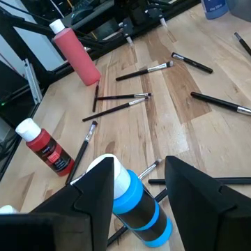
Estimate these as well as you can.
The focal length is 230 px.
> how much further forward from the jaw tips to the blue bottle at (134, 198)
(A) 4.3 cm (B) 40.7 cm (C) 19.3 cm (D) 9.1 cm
(A) 4.3 cm
